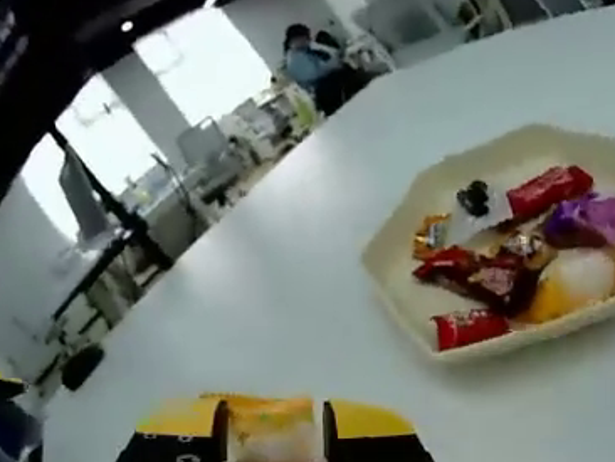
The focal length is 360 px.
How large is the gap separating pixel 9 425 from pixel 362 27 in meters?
3.804

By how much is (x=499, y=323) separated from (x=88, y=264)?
817 mm

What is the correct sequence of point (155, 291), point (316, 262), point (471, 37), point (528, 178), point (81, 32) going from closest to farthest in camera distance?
point (528, 178) → point (316, 262) → point (155, 291) → point (471, 37) → point (81, 32)

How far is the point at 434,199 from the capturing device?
0.288 metres

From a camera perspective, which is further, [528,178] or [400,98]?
[400,98]

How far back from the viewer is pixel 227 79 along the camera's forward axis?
16.238 ft

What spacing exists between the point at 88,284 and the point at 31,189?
3.951 meters

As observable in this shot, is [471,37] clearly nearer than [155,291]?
No

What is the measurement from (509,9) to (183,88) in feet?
14.805

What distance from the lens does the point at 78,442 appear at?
31.0 cm

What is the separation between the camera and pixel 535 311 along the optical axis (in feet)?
0.491

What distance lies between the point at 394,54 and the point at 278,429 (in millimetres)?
1944

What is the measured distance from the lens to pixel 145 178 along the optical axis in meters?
4.317

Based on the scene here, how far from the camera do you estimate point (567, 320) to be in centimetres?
12.1

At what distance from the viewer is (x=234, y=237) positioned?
575mm

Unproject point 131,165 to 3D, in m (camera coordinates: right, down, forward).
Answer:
(-2.328, -0.890, 4.287)

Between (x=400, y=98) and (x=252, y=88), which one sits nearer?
(x=400, y=98)

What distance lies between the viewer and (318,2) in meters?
5.658

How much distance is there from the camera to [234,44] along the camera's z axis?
5031mm

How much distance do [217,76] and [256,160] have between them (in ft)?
5.023

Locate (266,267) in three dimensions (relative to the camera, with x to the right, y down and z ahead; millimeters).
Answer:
(-48, 43, 413)

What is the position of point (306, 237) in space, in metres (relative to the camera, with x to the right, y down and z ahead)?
(-0.001, 0.008, 0.415)

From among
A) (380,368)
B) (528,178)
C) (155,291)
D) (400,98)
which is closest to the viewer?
(380,368)
